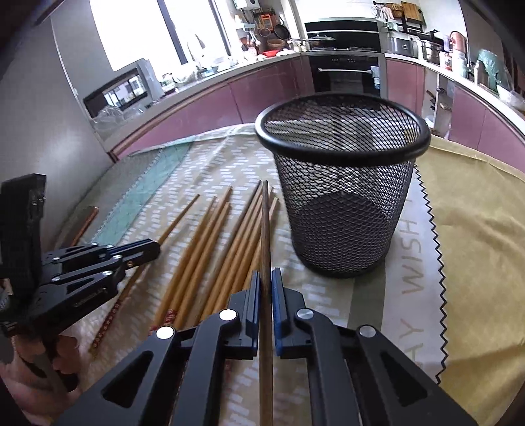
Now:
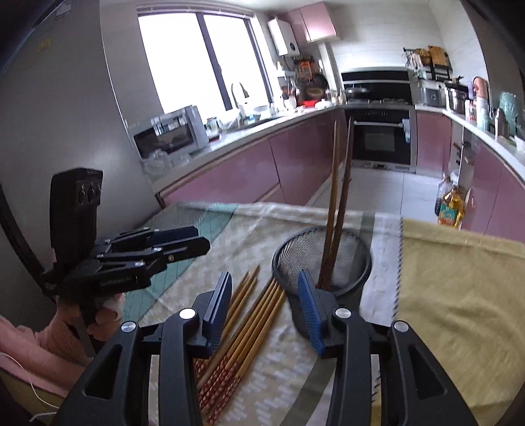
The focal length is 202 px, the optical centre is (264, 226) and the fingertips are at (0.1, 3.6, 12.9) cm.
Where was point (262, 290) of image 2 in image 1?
[238, 218]
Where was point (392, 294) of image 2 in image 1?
[422, 203]
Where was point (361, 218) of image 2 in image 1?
[353, 126]
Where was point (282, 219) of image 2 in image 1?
[254, 135]
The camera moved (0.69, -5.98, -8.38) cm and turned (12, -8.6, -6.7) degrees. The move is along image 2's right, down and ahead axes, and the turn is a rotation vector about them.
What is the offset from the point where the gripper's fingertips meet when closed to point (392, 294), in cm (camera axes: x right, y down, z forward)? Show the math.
Same point in image 1: (422, 203)
Lens distortion: too large to triangulate
Depth by eye ≈ 20.5 cm
Right of the camera ≈ 16.1 cm
Down from the camera ≈ 8.4 cm
From the fingertips = (right, down, depth) - fingertips = (16.1, 8.4, 20.5) - (0.1, 3.6, 12.9) = (16.0, 4.8, 7.6) cm
Between the fingers? no
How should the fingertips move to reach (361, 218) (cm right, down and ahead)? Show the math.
Same point in image 1: (353, 126)
Lens distortion: too large to triangulate
Depth by eye ≈ 31.7 cm
Right of the camera ≈ 16.6 cm
Down from the camera ≈ -1.4 cm
From the fingertips = (right, down, depth) - fingertips = (16.6, -1.4, 31.7) - (0.1, 3.6, 12.9) = (16.5, -5.0, 18.8) cm
Between the fingers? no
